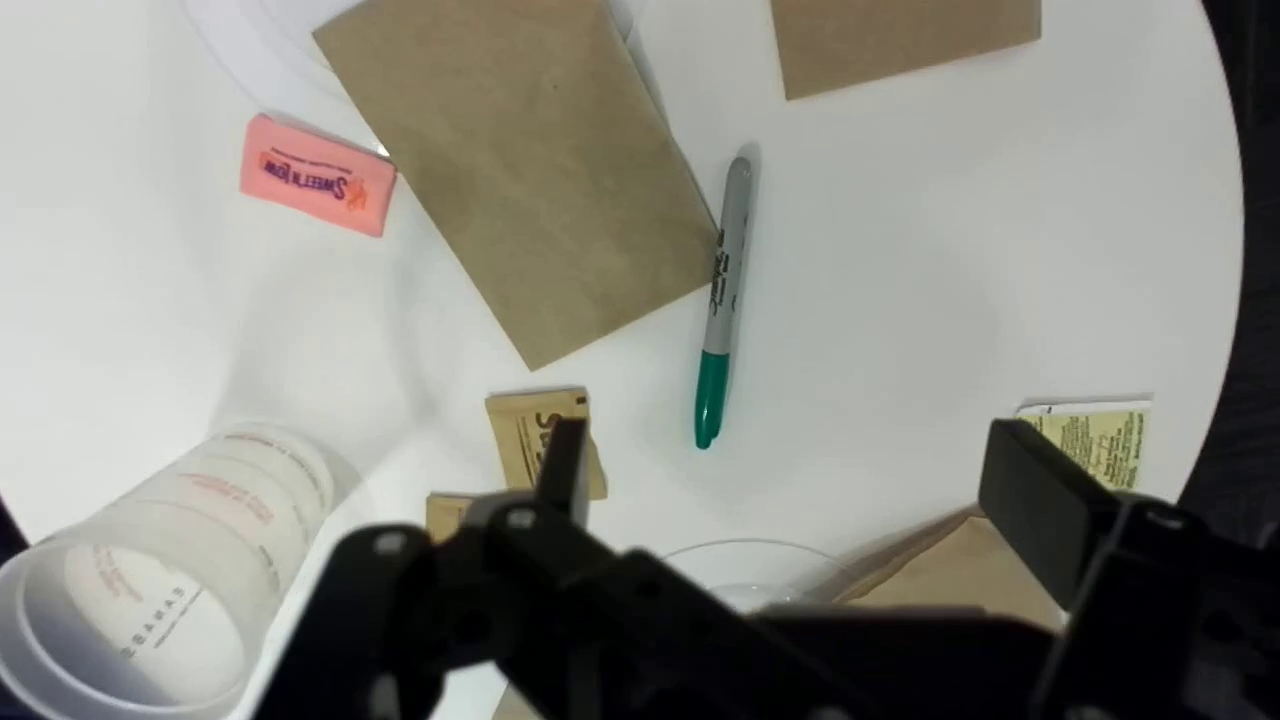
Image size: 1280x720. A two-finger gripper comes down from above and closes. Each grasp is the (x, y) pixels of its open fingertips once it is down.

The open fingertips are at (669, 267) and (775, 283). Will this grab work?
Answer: Yes

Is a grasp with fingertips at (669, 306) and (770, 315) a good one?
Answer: Yes

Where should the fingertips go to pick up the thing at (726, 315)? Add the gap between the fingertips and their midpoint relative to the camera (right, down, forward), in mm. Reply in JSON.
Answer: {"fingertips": [[683, 308], [755, 313]], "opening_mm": 33, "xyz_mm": [34, -24, 333]}

